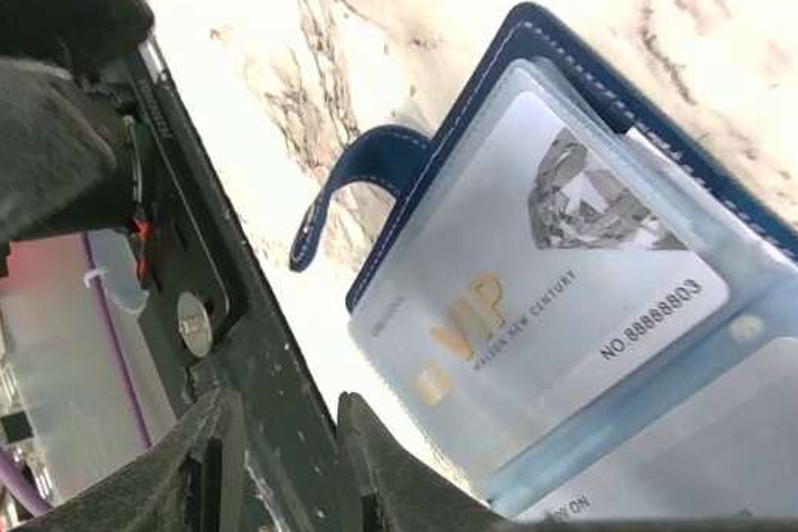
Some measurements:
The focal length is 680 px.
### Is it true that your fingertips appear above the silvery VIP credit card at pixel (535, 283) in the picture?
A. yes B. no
B.

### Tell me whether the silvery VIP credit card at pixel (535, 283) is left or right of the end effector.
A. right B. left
A.

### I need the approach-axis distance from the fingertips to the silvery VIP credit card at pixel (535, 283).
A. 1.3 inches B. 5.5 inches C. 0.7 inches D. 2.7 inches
C.

